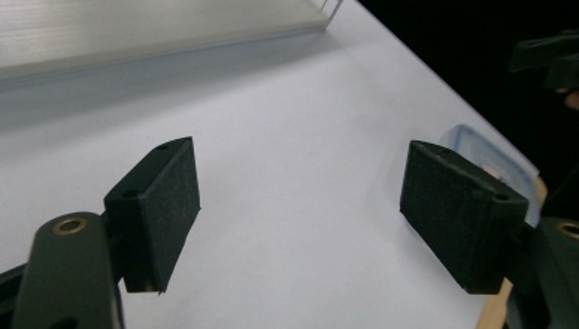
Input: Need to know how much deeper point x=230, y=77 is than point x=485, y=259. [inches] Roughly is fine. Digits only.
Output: 8
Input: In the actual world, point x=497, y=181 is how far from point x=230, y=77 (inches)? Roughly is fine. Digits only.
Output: 10
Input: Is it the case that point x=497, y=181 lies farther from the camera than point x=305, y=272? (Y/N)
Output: N
